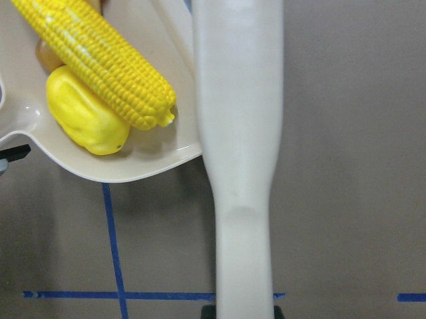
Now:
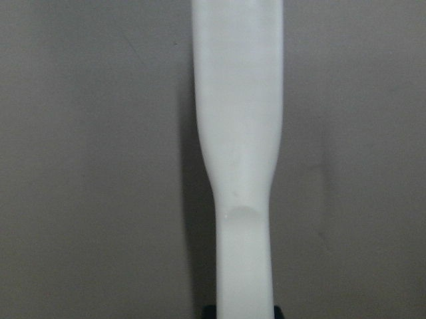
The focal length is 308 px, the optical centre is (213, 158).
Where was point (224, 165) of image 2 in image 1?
moved
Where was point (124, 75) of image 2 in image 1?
[355, 22]
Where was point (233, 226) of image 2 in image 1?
moved
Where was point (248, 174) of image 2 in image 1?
moved
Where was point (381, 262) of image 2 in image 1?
out of view
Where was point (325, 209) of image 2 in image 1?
out of view
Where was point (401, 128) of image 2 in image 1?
out of view
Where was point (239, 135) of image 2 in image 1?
moved
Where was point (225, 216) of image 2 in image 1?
moved
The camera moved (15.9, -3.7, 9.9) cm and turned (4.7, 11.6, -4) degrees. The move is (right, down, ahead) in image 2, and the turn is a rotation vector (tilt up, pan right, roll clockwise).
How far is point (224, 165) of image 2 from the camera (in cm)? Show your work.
Match in image 1: it moved, so can't triangulate
Estimated depth ≈ 14.6 cm
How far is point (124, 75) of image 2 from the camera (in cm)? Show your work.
Match in image 1: (355, 22)
Lens distortion: small
Corrected for the turn = (355, 22) rotated by (-4.7, -11.6, 4) degrees = (289, 66)
Shift in x = 289 - 124 = 165 px
Pixels from centre = 289 - 213 = 76 px
Depth = (focal length · move right - pixels from centre · move ahead) / shift = (308 · 15.9 - 76 · 9.9) / 165 = (4897.2 - 752.4) / 165 = 4144.8 / 165 = 25.1 cm
